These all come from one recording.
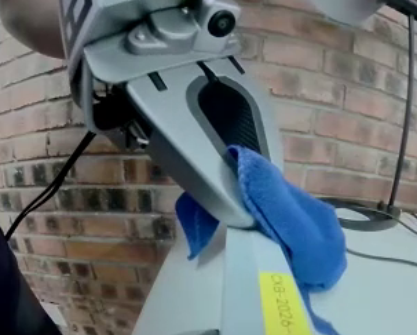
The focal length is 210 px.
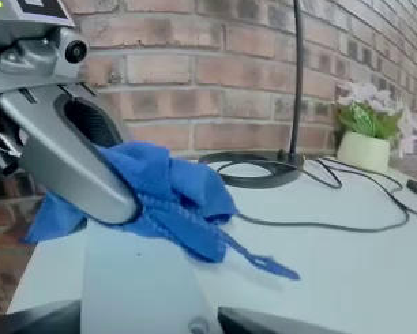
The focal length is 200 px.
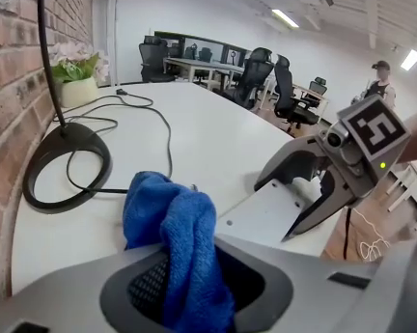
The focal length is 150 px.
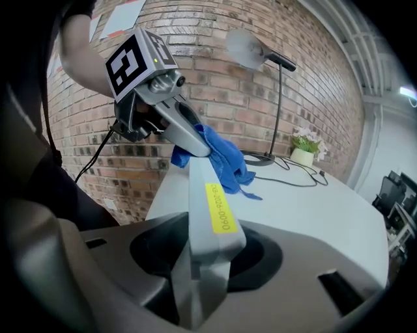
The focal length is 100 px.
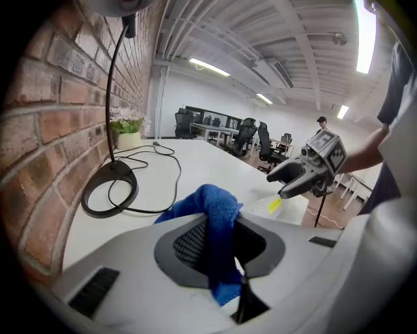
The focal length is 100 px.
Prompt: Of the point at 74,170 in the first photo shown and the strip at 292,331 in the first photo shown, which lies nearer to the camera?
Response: the strip at 292,331 in the first photo shown

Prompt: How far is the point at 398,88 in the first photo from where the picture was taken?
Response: 346 mm

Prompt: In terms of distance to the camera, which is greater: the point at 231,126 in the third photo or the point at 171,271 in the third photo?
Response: the point at 231,126 in the third photo

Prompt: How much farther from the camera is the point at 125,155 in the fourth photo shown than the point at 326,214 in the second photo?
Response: 139 mm

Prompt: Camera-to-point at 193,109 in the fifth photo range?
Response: 3426 mm

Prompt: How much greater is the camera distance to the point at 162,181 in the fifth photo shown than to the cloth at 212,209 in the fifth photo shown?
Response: 148 mm

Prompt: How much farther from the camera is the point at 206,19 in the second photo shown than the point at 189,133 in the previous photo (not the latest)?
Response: 213 mm

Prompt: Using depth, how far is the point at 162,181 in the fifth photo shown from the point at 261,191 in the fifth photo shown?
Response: 291 mm

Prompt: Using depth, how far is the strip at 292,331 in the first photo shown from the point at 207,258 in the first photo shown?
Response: 134 mm

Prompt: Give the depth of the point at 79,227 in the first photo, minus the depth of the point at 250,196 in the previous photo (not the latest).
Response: 291 mm

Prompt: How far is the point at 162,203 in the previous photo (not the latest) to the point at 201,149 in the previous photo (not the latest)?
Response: 97 mm

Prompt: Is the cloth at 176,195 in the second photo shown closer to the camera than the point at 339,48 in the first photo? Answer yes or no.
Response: yes

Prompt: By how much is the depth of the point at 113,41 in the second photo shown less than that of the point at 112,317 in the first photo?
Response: 201 mm

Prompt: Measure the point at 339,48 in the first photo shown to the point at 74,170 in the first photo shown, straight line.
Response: 585 mm

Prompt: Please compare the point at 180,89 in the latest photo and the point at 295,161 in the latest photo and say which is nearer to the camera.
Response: the point at 295,161 in the latest photo

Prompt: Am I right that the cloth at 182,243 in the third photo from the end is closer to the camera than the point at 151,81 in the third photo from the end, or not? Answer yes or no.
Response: yes

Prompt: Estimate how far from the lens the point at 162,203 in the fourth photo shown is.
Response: 126 mm

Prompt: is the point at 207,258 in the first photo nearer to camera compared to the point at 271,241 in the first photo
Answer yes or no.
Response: no

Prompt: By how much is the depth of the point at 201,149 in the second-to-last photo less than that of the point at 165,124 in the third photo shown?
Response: 171 mm

